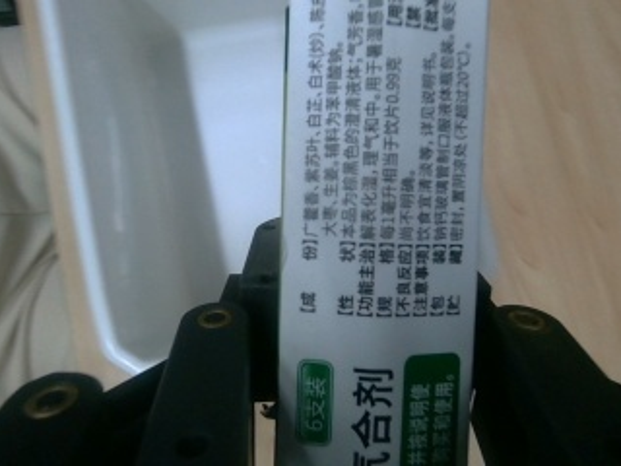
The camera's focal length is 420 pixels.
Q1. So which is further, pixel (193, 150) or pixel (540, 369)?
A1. pixel (193, 150)

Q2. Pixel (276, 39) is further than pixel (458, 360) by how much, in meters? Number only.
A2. 0.257

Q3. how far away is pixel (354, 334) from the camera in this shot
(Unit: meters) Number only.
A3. 0.067

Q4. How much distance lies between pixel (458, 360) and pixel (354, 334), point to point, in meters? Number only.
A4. 0.018

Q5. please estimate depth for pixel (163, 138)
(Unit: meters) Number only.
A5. 0.311

